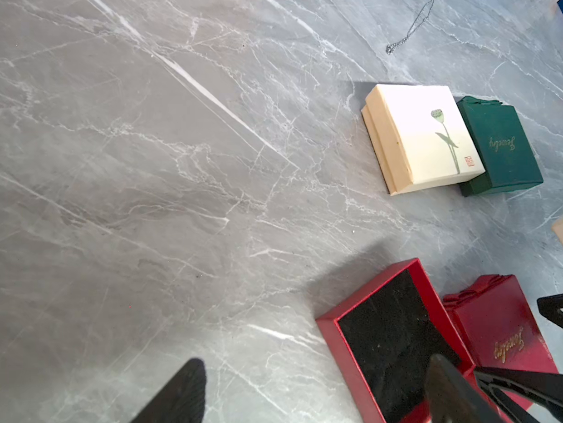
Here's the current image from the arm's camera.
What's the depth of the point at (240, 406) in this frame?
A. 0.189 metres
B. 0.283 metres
A.
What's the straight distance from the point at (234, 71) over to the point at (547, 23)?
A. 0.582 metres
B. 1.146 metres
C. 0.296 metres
A.
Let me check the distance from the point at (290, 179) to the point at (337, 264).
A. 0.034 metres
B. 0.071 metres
B.
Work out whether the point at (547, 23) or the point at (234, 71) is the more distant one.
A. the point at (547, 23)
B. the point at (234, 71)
A.
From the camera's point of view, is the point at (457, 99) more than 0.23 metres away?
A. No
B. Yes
B.
